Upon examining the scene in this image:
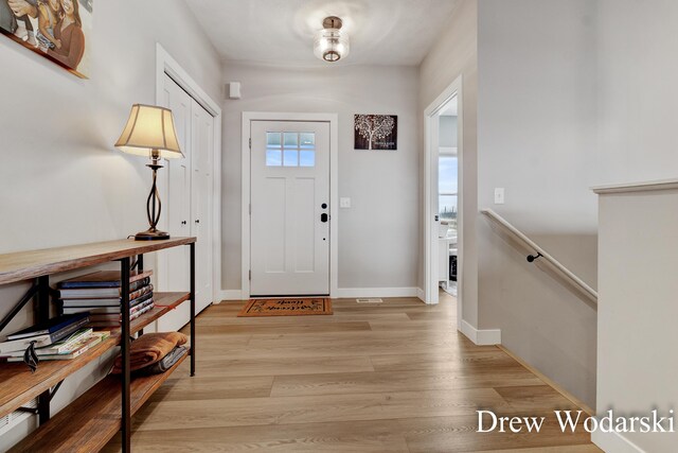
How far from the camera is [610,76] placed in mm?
2182

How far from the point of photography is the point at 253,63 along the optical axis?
326cm

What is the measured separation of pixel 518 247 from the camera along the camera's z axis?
7.05 ft

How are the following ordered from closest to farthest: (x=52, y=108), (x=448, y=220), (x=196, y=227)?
1. (x=52, y=108)
2. (x=196, y=227)
3. (x=448, y=220)

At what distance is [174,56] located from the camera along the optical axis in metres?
2.20

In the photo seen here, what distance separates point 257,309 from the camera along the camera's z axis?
2.97 meters

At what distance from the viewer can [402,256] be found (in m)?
3.42

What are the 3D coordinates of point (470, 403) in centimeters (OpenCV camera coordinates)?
(66, 88, 150)

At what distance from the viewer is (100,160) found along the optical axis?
144 cm

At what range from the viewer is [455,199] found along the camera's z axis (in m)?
4.66

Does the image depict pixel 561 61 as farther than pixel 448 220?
No

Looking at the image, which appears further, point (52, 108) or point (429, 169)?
point (429, 169)

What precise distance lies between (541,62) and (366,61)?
1707 millimetres

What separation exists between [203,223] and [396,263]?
2.07 metres

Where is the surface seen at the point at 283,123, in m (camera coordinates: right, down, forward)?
(-0.61, -1.13, 3.30)

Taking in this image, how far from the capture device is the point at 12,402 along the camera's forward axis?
702mm

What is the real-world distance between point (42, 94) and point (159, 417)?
1435mm

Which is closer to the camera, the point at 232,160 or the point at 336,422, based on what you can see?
the point at 336,422

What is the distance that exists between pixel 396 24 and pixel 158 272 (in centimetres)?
275

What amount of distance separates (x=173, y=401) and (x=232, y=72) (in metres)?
3.11

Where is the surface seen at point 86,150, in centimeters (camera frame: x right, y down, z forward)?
(-114, -34, 136)

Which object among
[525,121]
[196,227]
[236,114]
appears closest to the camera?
[525,121]

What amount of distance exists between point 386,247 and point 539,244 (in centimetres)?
153
